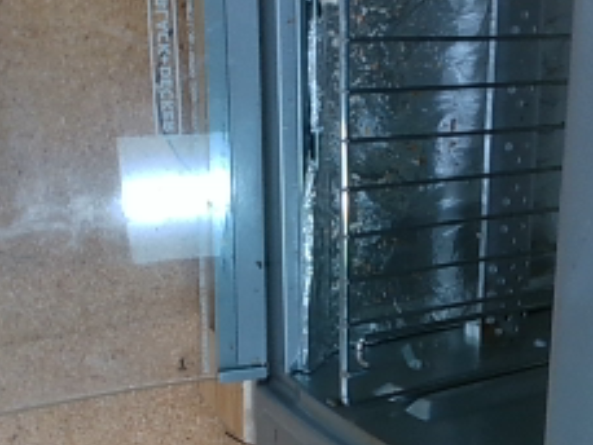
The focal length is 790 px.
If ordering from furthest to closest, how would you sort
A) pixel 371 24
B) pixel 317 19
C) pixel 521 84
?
1. pixel 521 84
2. pixel 371 24
3. pixel 317 19

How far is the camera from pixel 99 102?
38.0cm

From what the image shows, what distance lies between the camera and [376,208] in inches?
14.87

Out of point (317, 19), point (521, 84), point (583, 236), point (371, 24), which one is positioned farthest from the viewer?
point (521, 84)

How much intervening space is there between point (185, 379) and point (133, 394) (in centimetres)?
2.8

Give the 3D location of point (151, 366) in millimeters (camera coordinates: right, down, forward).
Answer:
(-77, 76, 420)

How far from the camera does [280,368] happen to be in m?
0.359

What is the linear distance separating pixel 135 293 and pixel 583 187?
0.256 meters

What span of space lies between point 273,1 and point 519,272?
0.636ft

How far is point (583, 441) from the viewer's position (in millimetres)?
229

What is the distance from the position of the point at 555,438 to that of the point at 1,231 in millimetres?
262

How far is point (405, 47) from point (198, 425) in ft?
0.762

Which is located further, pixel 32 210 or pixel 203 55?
pixel 32 210

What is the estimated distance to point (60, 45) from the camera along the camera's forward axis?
0.367m

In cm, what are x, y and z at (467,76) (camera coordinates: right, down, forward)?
(8.3, -7.1, 38.7)

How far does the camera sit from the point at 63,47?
368 millimetres

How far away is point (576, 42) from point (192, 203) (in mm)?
242

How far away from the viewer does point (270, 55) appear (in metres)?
0.329

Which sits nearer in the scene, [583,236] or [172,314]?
[583,236]

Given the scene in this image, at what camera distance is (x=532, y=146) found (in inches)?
16.06

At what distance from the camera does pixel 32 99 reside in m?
0.367

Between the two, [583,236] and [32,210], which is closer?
[583,236]

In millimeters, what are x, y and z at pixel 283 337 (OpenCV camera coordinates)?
(-6, 52, 354)
